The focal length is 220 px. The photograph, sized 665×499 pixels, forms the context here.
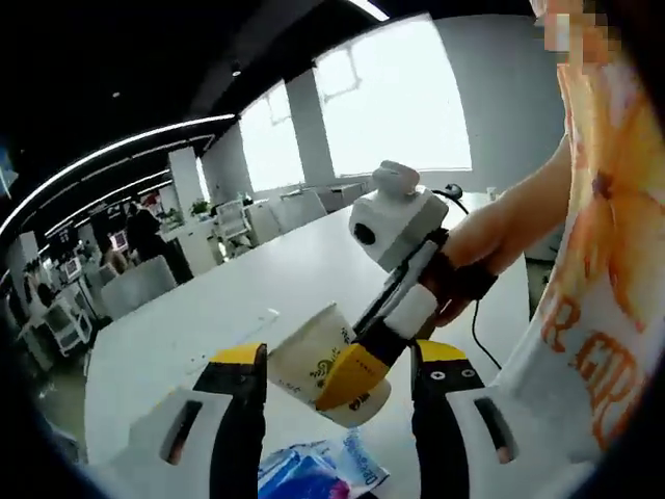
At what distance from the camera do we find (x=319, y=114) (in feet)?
8.555

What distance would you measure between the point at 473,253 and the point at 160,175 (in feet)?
21.886

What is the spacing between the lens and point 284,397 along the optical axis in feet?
1.001

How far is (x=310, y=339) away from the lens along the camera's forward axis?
11.9cm

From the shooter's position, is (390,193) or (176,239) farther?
(176,239)

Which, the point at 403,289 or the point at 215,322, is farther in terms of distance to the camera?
the point at 215,322

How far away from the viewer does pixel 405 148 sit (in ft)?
7.108

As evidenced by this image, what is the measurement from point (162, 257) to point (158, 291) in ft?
0.576

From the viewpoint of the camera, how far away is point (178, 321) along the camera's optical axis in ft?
1.790

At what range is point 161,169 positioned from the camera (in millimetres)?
4226

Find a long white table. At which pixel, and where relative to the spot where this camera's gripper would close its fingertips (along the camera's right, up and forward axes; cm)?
(187, 322), offset (-47.2, -18.7, 41.6)

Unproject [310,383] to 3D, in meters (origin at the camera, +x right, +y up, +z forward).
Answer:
(-0.017, -0.080, 0.111)

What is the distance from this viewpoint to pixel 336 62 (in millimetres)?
2136

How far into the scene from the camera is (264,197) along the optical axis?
4.144 metres

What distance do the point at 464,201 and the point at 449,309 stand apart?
1371 mm

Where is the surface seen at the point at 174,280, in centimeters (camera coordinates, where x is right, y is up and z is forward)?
(-82.8, -16.7, 86.8)

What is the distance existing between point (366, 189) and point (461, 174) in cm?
116.9

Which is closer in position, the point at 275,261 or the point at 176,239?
the point at 275,261

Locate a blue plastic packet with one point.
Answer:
[312,473]
